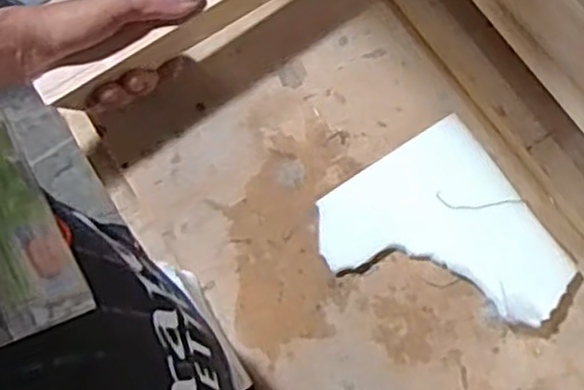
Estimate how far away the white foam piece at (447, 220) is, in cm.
63.5
